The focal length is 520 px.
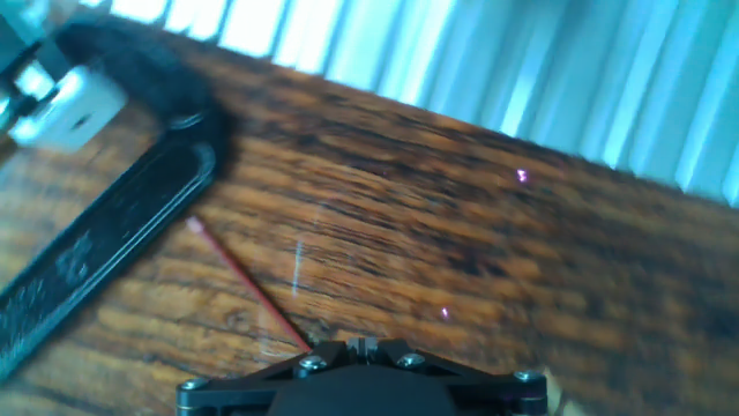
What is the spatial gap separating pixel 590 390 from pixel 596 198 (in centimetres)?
14.5

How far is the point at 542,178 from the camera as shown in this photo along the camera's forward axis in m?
0.384

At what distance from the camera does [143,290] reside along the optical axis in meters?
0.377

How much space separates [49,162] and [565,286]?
0.383 meters

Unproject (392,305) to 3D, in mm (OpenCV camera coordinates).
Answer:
(14, 76, 386)

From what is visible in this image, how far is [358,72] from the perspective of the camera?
14.79 inches

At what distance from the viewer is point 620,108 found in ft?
1.266

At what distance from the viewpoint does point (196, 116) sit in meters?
0.358

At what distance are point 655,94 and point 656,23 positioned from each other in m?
0.051

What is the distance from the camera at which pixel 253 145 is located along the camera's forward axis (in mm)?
374

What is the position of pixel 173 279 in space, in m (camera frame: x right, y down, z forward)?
(-0.144, 0.055, 0.378)

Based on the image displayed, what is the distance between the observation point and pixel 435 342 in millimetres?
389

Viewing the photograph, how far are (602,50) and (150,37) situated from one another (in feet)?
1.059

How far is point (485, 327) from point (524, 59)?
0.199m

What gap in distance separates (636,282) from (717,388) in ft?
0.353

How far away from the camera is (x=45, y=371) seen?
379mm

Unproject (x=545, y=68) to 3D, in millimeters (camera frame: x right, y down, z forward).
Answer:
(126, -98, 381)

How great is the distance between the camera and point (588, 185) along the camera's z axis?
38.6cm
